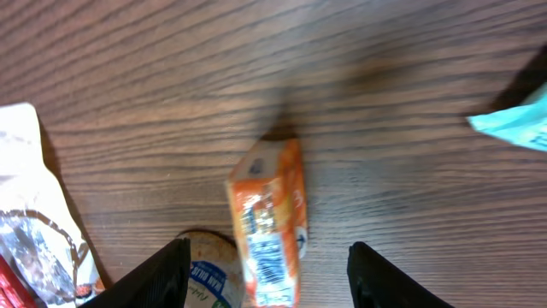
### Pixel (38, 252) — depth in cm?
22.4 cm.

### For pixel (150, 288) and pixel (253, 115), whose distance to the camera is larger?
My answer is pixel (253, 115).

### In terms of distance to the camera, which is greater: pixel (58, 120) or pixel (426, 245)?
Pixel (58, 120), I'd say.

### Pixel (86, 56) and pixel (489, 48): which of them is farther from the lens?
It would be pixel (86, 56).

### how far is it pixel (150, 288) to pixel (86, 56)
In cm, please.
I get 16.1 cm.

